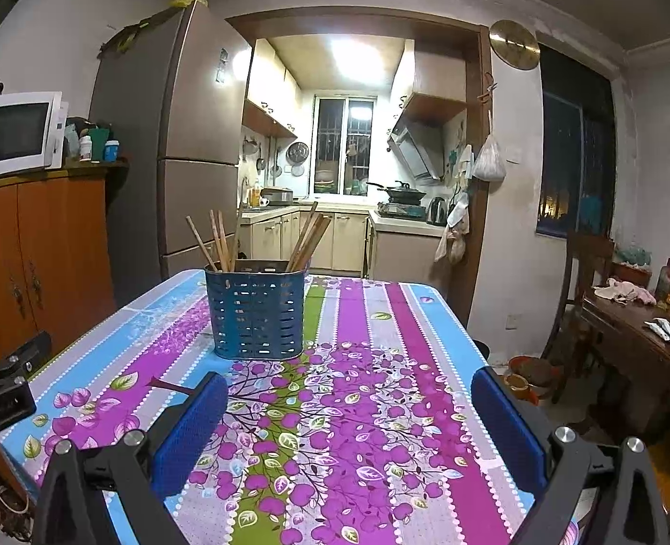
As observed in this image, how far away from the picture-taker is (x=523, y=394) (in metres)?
1.116

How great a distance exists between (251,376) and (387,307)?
1.224 ft

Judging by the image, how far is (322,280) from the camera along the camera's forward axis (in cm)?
83.2

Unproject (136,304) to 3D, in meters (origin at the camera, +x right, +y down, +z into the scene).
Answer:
(-0.480, 0.069, 0.595)

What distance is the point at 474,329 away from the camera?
1.607 meters

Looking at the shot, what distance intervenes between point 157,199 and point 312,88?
123.49 inches

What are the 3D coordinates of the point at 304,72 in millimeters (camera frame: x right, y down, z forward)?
(-357, -2205, 2694)

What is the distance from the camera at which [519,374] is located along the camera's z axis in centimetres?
137.4

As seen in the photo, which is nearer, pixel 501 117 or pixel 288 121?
pixel 501 117

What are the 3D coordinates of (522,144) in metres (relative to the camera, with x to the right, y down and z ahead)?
(1.038, -0.743, 1.308)

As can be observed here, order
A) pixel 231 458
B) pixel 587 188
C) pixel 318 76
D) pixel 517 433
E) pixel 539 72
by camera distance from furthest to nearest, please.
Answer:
pixel 318 76 > pixel 587 188 > pixel 539 72 > pixel 231 458 > pixel 517 433

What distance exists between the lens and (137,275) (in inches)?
38.94

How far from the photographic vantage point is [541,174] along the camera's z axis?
52.93 inches

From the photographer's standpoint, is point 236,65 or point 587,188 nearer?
point 236,65

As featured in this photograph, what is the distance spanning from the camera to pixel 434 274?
1843 mm

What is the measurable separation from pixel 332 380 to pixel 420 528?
24.5cm

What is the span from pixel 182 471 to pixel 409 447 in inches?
11.12

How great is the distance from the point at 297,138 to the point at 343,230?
133.3cm

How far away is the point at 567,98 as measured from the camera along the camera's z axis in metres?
1.239

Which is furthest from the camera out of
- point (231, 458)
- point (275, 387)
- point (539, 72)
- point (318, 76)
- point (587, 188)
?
point (318, 76)

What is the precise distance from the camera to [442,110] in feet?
5.927

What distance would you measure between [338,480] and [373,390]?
159 mm

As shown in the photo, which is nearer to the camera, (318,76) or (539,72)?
(539,72)
